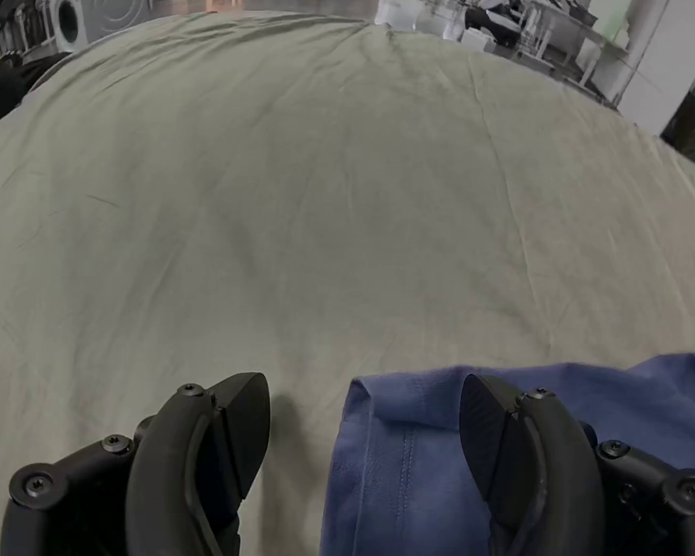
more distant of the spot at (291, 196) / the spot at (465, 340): the spot at (291, 196)
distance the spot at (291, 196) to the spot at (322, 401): 5 inches
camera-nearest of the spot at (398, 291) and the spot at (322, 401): the spot at (322, 401)
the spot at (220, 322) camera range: 5 inches
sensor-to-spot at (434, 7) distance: 135 inches
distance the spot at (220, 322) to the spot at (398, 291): 3 inches
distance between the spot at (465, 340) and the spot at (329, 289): 3 inches
